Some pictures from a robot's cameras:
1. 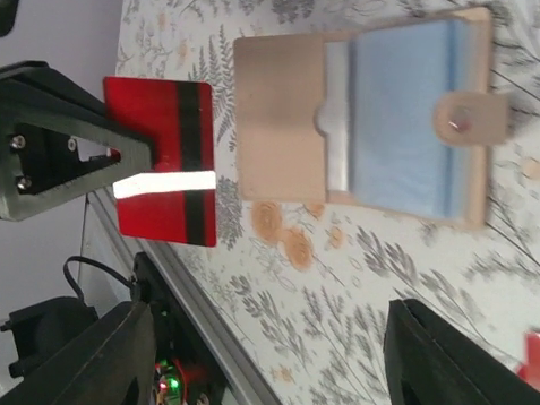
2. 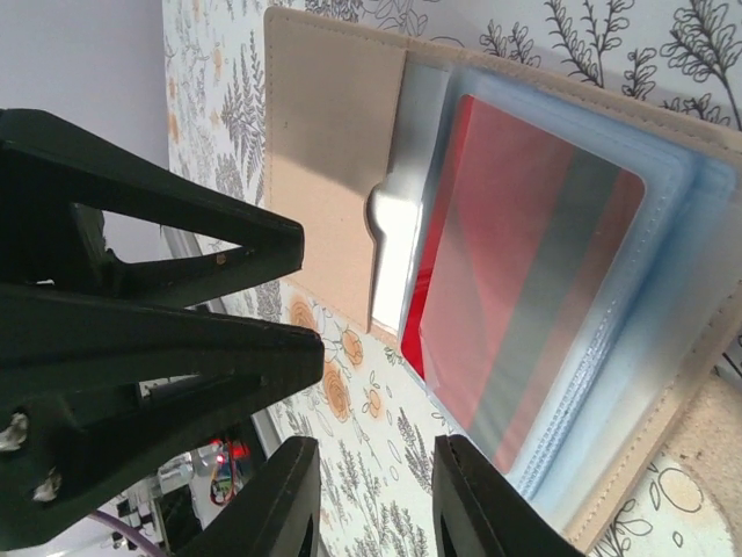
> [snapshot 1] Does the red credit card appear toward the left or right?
left
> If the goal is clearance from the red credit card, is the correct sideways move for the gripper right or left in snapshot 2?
left
